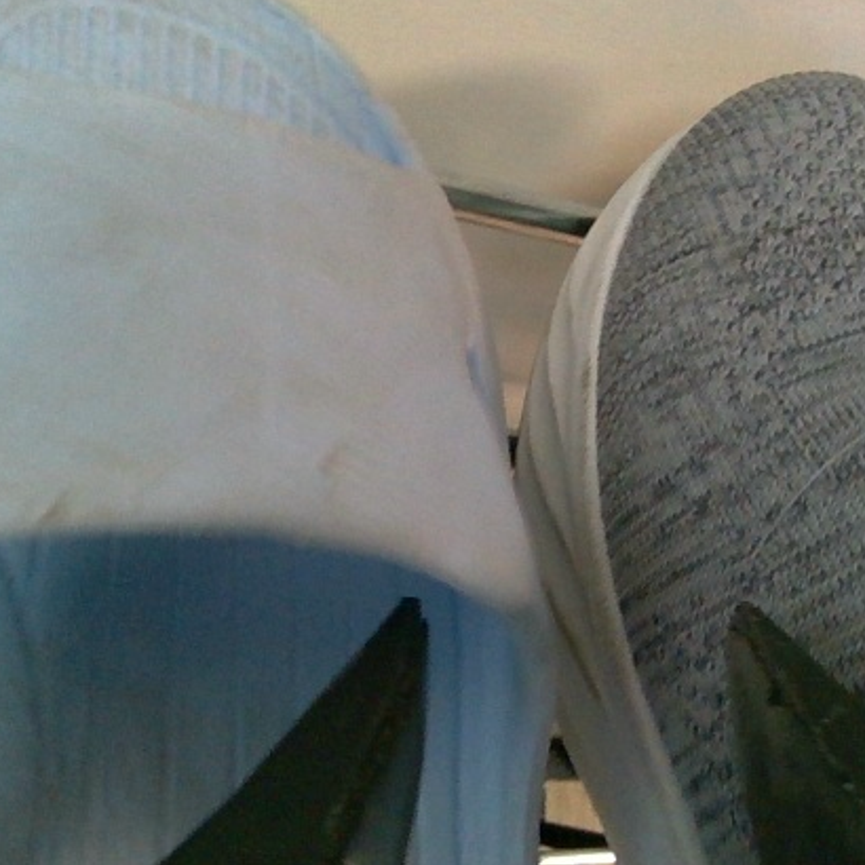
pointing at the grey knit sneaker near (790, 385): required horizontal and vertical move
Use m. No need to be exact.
0.03 m right, then 0.02 m up

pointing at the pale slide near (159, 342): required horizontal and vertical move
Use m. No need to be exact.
0.04 m left, then 0.04 m up

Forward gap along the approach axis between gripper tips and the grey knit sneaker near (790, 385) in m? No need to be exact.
0.03 m

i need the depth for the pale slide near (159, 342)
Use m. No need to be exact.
0.08 m

